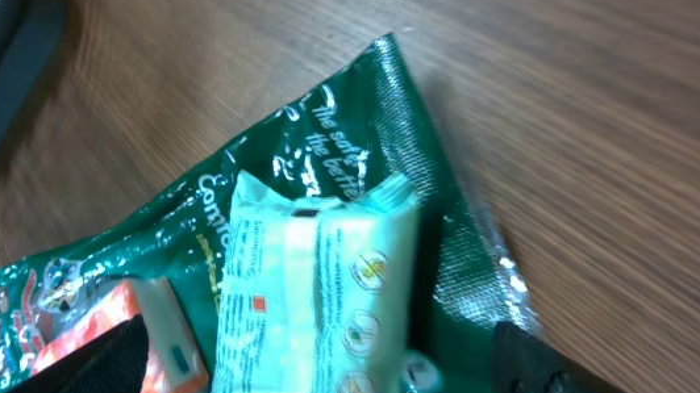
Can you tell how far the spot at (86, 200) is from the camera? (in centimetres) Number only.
25.5
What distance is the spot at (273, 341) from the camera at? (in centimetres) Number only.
14.5
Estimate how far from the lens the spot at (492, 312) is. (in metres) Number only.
0.144
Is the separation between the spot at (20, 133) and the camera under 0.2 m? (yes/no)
no
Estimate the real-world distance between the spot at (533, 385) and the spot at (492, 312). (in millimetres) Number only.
67
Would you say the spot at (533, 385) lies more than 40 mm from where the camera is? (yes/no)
yes
